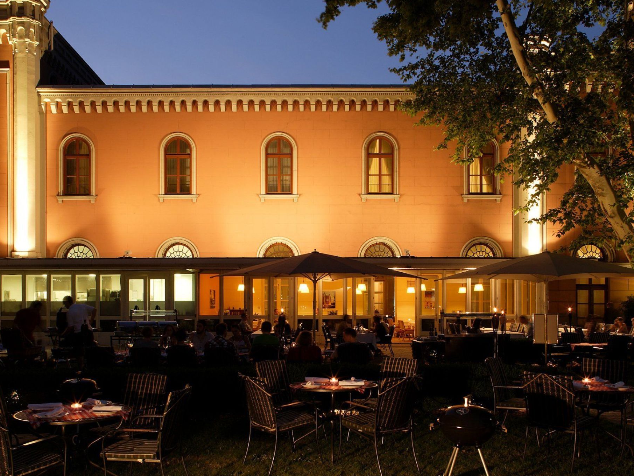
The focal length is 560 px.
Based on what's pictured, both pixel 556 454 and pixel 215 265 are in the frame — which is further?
pixel 215 265

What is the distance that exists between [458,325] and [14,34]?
17643 millimetres

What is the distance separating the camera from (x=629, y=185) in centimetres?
1187

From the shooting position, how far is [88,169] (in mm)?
19966

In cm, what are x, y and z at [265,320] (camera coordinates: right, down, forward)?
(-171, 276, 1874)

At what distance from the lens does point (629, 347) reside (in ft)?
39.8

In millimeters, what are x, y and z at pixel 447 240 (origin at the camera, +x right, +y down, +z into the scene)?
(4573, 106, 19867)

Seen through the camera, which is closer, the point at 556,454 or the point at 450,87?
the point at 556,454

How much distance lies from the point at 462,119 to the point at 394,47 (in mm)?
2587

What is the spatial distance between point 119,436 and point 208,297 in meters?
12.8

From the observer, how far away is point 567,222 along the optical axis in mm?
14765

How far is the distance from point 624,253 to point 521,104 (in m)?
8.77

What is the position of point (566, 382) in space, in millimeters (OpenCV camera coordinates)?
(2778, 1604, 6322)

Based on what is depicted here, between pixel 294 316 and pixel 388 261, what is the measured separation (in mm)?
3714

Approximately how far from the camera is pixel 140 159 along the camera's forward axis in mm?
19839

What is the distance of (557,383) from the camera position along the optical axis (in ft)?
20.7

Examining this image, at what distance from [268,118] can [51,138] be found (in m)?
7.71

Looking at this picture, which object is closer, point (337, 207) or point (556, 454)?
point (556, 454)

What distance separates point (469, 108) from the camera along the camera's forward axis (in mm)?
14733

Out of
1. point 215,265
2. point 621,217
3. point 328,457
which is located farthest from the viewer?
point 215,265

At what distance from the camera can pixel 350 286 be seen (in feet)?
63.4

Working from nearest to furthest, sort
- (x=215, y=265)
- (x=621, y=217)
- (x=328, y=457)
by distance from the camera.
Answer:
1. (x=328, y=457)
2. (x=621, y=217)
3. (x=215, y=265)

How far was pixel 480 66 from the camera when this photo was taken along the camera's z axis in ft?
48.3
